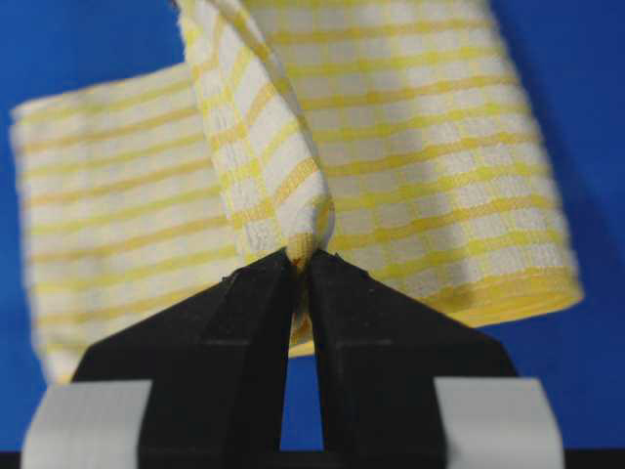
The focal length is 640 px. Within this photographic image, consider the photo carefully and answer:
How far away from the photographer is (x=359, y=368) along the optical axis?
7.9cm

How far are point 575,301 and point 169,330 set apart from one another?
0.600 ft

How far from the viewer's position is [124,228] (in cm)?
26.9

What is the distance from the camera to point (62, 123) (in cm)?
29.2

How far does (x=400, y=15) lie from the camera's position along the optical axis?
0.279 m

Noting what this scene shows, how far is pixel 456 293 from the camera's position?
23.0 cm

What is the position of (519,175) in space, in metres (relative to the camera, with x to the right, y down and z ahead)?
(0.081, -0.026, 0.245)

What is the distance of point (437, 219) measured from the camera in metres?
0.242

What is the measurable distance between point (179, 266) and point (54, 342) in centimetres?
6.0

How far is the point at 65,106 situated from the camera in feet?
0.963

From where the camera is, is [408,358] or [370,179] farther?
[370,179]

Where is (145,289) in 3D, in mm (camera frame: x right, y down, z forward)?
(-67, 19, 258)

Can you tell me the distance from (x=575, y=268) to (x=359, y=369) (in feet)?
0.598

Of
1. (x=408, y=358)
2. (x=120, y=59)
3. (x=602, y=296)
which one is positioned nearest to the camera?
(x=408, y=358)

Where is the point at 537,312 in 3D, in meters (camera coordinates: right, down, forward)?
(0.083, 0.025, 0.230)

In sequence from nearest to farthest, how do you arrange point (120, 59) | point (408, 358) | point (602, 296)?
point (408, 358) < point (602, 296) < point (120, 59)

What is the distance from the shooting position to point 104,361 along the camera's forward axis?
0.263 feet

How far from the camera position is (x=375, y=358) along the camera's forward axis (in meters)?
0.081

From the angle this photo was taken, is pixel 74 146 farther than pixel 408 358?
Yes

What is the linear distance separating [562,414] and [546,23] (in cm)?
16.0

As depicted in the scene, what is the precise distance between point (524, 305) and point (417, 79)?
10.5cm

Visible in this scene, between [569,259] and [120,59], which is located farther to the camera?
[120,59]
